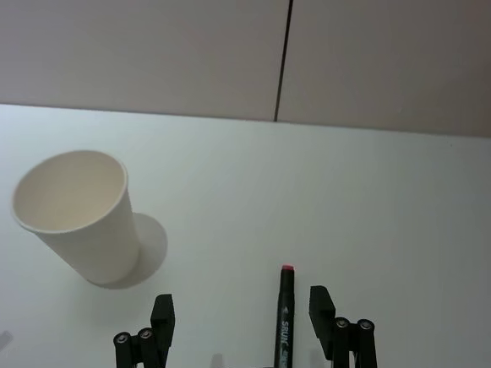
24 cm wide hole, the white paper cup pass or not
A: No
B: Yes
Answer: B
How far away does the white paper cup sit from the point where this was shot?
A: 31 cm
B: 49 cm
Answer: A
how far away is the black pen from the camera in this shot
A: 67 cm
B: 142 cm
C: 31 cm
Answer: C
